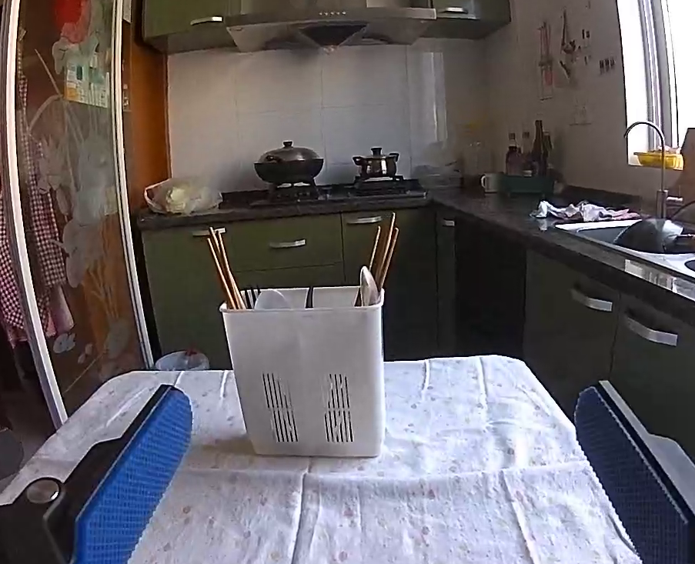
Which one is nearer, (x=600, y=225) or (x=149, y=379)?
(x=149, y=379)

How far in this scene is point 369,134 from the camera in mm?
2429

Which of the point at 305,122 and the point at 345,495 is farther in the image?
the point at 305,122

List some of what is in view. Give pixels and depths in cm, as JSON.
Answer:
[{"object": "spoon bowl", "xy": [369, 287], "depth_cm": 43.1}]

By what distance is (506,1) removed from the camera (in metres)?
1.926

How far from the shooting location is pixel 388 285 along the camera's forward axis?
207.5 cm

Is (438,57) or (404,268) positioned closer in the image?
(404,268)

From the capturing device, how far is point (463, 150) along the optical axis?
248.6cm

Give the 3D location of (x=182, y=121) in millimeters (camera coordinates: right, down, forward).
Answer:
(-892, -844, 2335)

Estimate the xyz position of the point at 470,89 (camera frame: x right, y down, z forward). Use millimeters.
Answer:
(673, -1063, 2411)

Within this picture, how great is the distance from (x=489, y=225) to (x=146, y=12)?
5.975 feet

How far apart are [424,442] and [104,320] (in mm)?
1478

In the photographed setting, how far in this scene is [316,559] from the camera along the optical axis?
0.315 metres

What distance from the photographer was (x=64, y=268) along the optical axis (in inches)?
51.61

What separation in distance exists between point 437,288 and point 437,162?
0.794 meters

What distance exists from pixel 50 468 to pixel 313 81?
230.2 centimetres

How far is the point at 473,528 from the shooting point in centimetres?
33.3

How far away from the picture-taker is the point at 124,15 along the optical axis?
5.459ft
